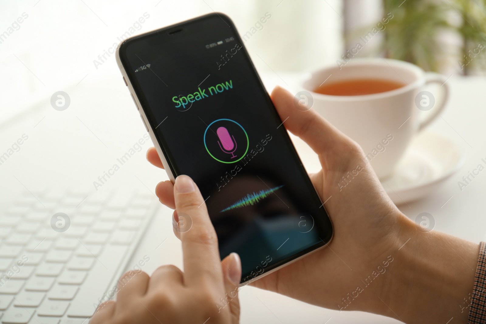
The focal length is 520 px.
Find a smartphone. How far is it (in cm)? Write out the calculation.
Position in the image: (225, 141)
Edges: (161, 28), (295, 260)
Size in pixels = sqrt((295 - 161)^2 + (260 - 28)^2) = 268 px
True size: about 16.5 cm
Depth = focal length * true size / size in pixels = 520 * 16.5 / 268 = 32.0 cm
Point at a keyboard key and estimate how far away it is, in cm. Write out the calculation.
Position in the image: (97, 281)
Edges: (74, 316), (120, 245)
Size in pixels = sqrt((120 - 74)^2 + (316 - 245)^2) = 85 px
True size: about 5.0 cm
Depth = focal length * true size / size in pixels = 520 * 5.0 / 85 = 30.6 cm
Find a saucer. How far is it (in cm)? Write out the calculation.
Position in the image: (424, 167)
Edges: (390, 196), (455, 142)
Size in pixels = sqrt((455 - 390)^2 + (196 - 142)^2) = 85 px
True size: about 6.2 cm
Depth = focal length * true size / size in pixels = 520 * 6.2 / 85 = 37.9 cm
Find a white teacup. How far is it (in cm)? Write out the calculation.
Position in the image: (378, 109)
Edges: (302, 94), (437, 116)
Size in pixels = sqrt((437 - 302)^2 + (116 - 94)^2) = 137 px
True size: about 9.7 cm
Depth = focal length * true size / size in pixels = 520 * 9.7 / 137 = 36.8 cm
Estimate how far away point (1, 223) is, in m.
0.344
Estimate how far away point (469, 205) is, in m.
0.353
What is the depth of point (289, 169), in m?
0.327
